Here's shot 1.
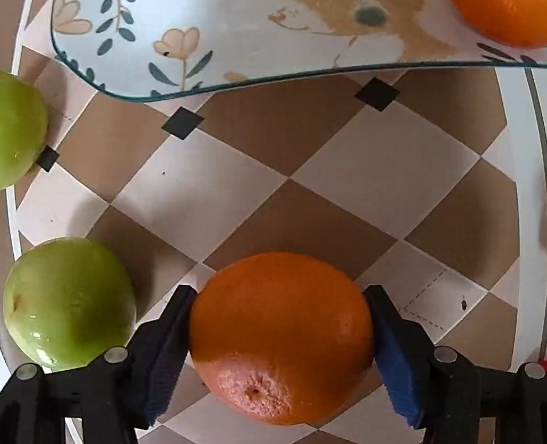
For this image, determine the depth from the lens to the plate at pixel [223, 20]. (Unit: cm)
Maybe 11.7 cm.
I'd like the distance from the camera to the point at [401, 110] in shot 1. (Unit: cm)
Maybe 12.0 cm.
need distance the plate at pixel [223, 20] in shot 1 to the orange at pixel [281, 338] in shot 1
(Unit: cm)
They're about 12.3 cm apart.
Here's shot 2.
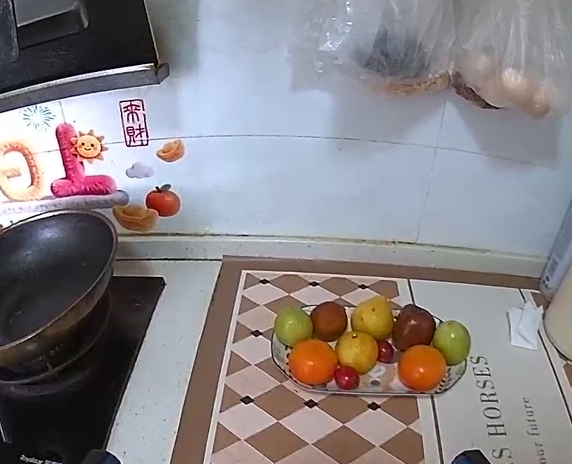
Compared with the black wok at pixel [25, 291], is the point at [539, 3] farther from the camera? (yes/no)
No
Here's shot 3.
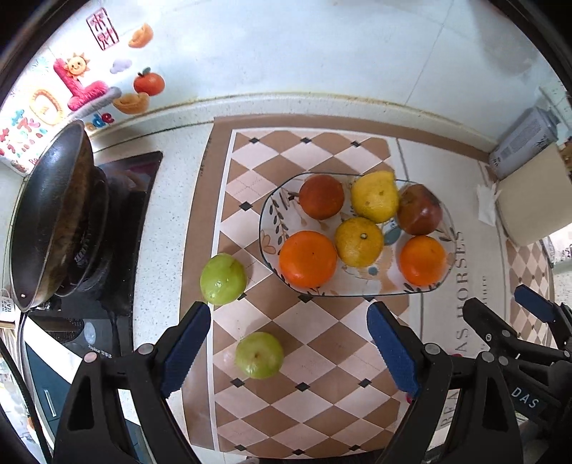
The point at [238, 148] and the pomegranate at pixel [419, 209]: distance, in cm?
It's about 27.9 cm.
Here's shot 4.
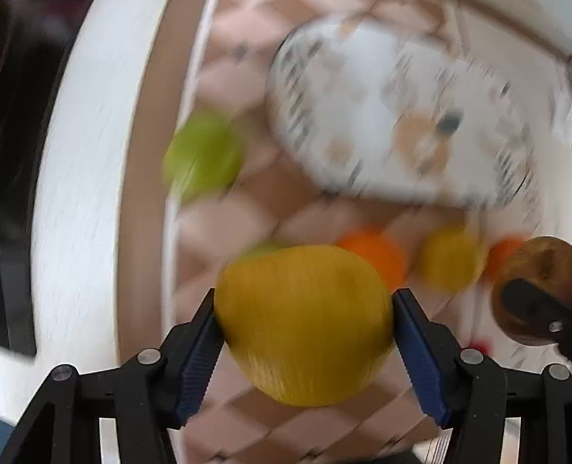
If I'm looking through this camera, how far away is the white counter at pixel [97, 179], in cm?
I'd say 23.3 cm.
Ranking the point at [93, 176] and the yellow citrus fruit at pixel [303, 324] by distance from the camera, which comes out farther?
The point at [93, 176] is the more distant one.
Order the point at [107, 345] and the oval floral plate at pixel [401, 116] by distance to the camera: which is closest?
The point at [107, 345].
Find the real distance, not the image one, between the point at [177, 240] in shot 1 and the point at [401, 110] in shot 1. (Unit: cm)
roughly 10.9 cm
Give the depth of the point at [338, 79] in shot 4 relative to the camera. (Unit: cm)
Close to 25.8 cm.
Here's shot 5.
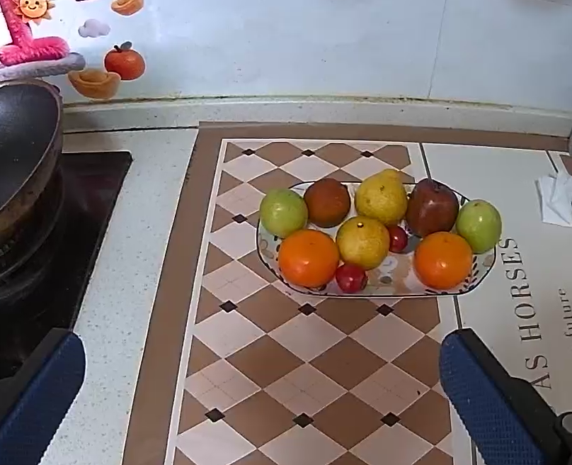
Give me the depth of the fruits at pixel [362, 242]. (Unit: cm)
44.0 cm.
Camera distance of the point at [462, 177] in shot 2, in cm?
The depth is 67.0 cm.
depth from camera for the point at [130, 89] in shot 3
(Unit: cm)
23.8 cm or so.
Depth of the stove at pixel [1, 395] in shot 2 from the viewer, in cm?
Close to 50.4 cm.
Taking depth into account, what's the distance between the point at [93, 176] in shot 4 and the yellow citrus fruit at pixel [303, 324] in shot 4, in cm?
Roughly 23.4 cm in a straight line.
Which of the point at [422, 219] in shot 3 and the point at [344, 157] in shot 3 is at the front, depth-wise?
That would be the point at [422, 219] in shot 3.
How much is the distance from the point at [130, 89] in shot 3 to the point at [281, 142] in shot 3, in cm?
roughly 30.2 cm
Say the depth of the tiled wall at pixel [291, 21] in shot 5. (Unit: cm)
Somewhere near 51.3 cm.
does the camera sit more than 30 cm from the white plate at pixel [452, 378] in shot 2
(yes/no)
Yes
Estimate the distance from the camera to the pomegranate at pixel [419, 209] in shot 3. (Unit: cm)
Its depth is about 22.6 cm.
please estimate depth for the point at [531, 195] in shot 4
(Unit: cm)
Estimated at 30.3 cm.
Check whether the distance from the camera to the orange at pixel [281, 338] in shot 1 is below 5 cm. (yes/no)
No
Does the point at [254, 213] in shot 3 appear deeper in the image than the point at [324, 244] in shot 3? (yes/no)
Yes
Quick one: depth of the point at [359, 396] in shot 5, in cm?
The depth is 39.8 cm.
